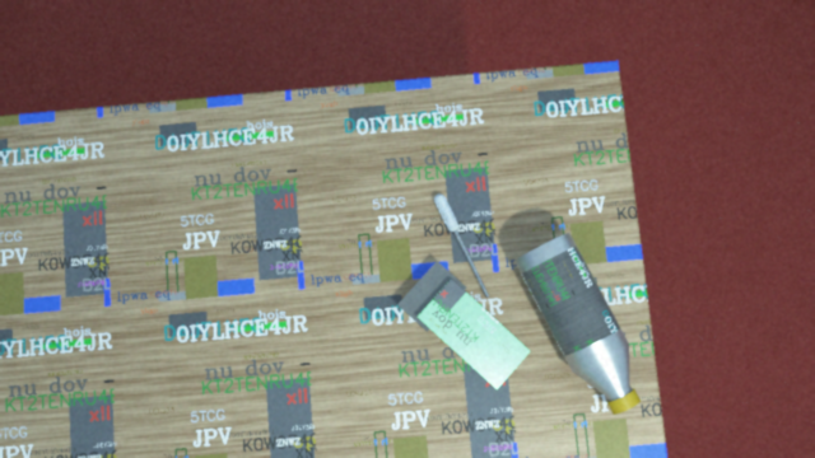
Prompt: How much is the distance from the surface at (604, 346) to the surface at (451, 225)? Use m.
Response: approx. 0.195 metres

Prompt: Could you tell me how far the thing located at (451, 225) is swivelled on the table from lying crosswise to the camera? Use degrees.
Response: approx. 64°

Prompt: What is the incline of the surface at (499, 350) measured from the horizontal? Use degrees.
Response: approx. 10°

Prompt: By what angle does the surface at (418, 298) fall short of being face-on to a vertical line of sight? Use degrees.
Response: approx. 0°

